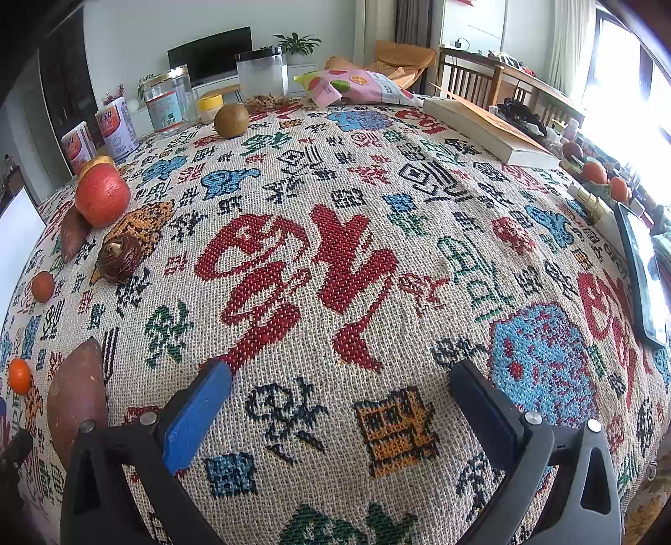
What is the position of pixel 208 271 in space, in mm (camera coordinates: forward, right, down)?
(144, -80, -10)

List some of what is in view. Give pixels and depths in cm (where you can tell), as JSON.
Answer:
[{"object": "snack bag", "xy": [357, 86], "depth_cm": 31.3}, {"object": "tablet", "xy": [642, 277]}, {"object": "kiwi-like brown fruit", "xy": [231, 120], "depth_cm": 25.0}, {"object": "book", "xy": [491, 130], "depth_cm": 24.5}]

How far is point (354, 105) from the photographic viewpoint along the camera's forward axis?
0.347 metres

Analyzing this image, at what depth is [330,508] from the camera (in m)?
0.074

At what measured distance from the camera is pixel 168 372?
10.6 cm

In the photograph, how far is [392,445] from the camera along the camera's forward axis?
0.090 m

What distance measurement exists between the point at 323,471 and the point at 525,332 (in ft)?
0.414

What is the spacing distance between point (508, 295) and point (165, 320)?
202 millimetres

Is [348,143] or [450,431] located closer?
[450,431]

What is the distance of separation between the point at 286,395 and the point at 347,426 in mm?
30

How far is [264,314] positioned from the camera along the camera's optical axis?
0.127 meters

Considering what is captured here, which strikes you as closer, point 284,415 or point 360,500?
point 360,500

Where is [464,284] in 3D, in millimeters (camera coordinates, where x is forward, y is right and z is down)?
(137, 73, -3)

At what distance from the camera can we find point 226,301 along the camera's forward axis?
0.431 feet

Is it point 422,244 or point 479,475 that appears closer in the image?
point 479,475

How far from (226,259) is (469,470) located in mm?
172

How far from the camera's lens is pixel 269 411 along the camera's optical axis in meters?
0.099

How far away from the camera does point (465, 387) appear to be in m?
0.090
